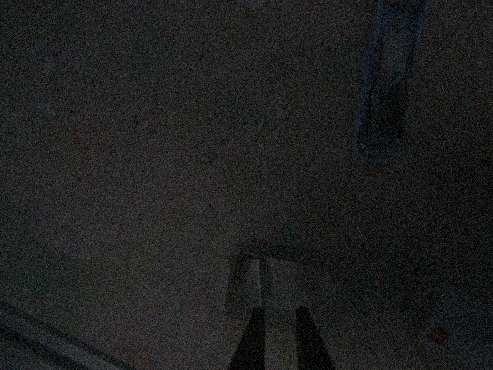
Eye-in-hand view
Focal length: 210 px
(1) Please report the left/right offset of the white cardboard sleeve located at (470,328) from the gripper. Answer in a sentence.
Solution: The lateral offset of the white cardboard sleeve located at (470,328) from the gripper fingertips is 10.2 cm to the right.
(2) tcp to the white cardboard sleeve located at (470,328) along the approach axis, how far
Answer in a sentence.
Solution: Ignoring sideways offset, the white cardboard sleeve located at (470,328) is ahead of the fingertips along the approach axis by 0.7 cm.
